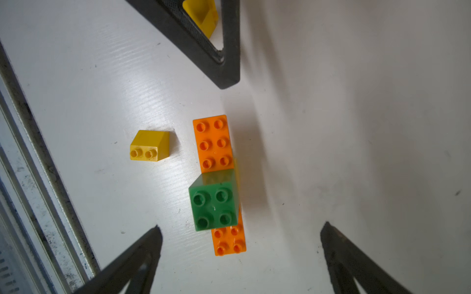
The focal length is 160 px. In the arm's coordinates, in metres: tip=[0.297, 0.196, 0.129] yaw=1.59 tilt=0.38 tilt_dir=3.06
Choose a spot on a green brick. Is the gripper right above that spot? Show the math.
Green brick: at (214, 203)
Going straight down, the gripper lands at: (237, 215)
Error right in the image ≈ -0.017 m
Error up in the image ≈ 0.008 m
Image right, in the arm's axes = (cos(yaw), sin(yaw)) = (cos(1.59), sin(1.59)) = (-0.019, 1.000)
Image up, in the arm's axes = (-sin(yaw), cos(yaw)) = (-1.000, -0.019)
Move = error right * image right + error up * image up = -0.017 * (-0.019, 1.000) + 0.008 * (-1.000, -0.019) = (-0.008, -0.017) m
Target = tip + move = (0.297, 0.196) + (-0.008, -0.017) = (0.289, 0.179) m
Distance to move = sqrt((-0.008)^2 + (-0.017)^2) = 0.019 m
Lined up (within 0.02 m)? 0.019 < 0.02, so yes
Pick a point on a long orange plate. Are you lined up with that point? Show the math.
Long orange plate: at (213, 142)
Going straight down, the gripper lands at: (237, 215)
Error right in the image ≈ -0.022 m
Error up in the image ≈ 0.047 m
Image right, in the arm's axes = (cos(yaw), sin(yaw)) = (cos(1.59), sin(1.59)) = (-0.019, 1.000)
Image up, in the arm's axes = (-sin(yaw), cos(yaw)) = (-1.000, -0.019)
Move = error right * image right + error up * image up = -0.022 * (-0.019, 1.000) + 0.047 * (-1.000, -0.019) = (-0.047, -0.023) m
Target = tip + move = (0.297, 0.196) + (-0.047, -0.023) = (0.250, 0.173) m
Distance to move = sqrt((-0.047)^2 + (-0.023)^2) = 0.052 m
Lined up (within 0.02 m)? 0.052 >= 0.02, so no
